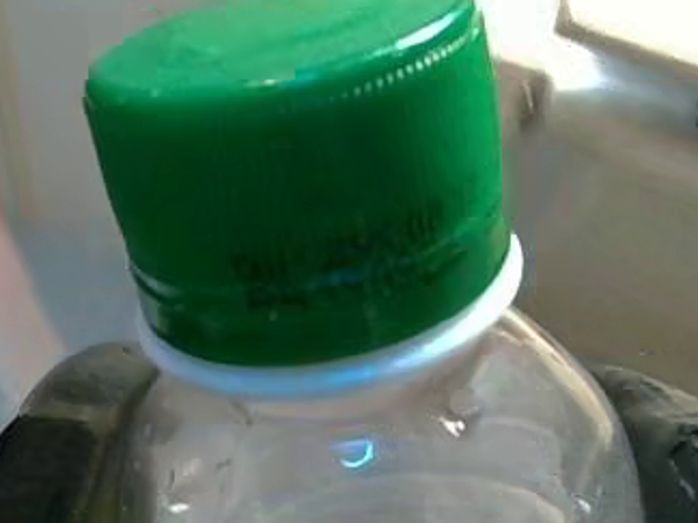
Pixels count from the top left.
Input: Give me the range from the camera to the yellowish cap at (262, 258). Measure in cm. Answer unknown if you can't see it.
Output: unknown
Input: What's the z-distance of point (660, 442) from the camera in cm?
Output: Roughly 7.4 cm.
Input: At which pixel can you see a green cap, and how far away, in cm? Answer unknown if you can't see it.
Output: (300, 162), 5.8 cm
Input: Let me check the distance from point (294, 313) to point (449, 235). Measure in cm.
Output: The distance is about 1.2 cm.
